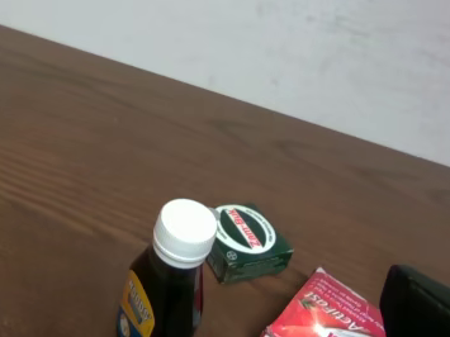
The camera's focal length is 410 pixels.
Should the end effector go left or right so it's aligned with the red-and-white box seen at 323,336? Right.
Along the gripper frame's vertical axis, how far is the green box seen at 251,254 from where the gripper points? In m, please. Down 0.142 m.
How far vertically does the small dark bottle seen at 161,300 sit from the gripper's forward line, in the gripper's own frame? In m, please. Down 0.091 m.
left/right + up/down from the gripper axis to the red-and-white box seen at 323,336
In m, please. Right 0.092 m, down 0.148 m.
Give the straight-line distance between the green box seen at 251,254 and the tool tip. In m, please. 0.232 m.
